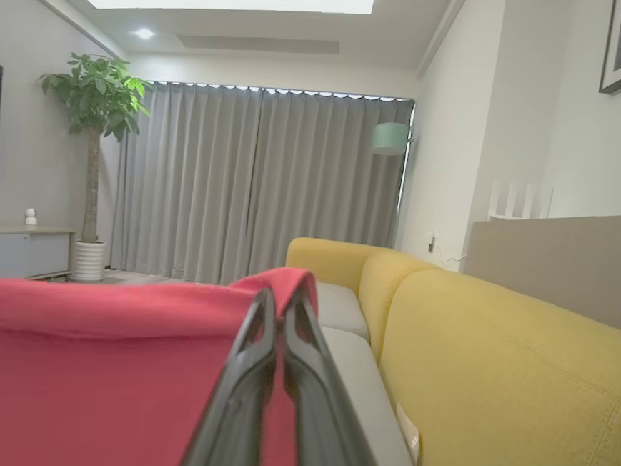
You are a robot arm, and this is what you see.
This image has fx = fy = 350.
<question>Give me the depth of pixel (81, 130). Report lengths in meters.</question>
<answer>3.05 m</answer>
<question>Checking: how far is pixel (134, 190) from my camera right now? Report lengths in meters.</question>
<answer>3.77 m</answer>
<question>distance from camera to pixel (319, 71)? Report lengths in meters.</question>
<answer>3.64 m</answer>
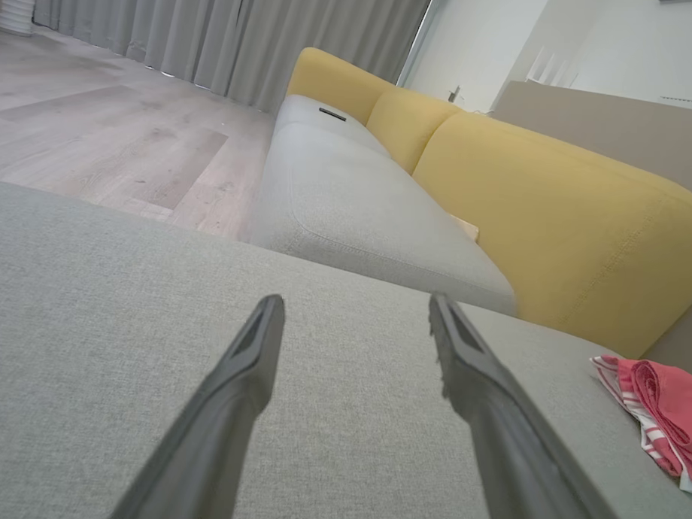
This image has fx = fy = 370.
<question>Give me the depth of pixel (200, 166). Report lengths in meters.</question>
<answer>1.64 m</answer>
<question>Checking: how far is pixel (204, 158) from my camera right now? Report lengths in meters.</question>
<answer>1.75 m</answer>
<question>distance from camera to pixel (390, 36)? Report lengths in meters.</question>
<answer>3.35 m</answer>
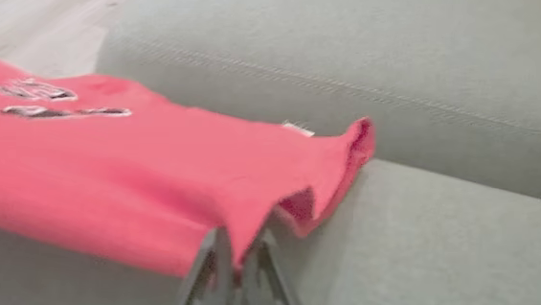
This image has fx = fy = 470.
<question>Give me the depth of pixel (393, 129). Report lengths in meters.</question>
<answer>0.48 m</answer>
<question>Checking: how far is pixel (449, 211) from my camera right now? Report lengths in meters.</question>
<answer>0.31 m</answer>
<question>distance from camera to pixel (361, 279)? Report lengths in meters.</question>
<answer>0.24 m</answer>
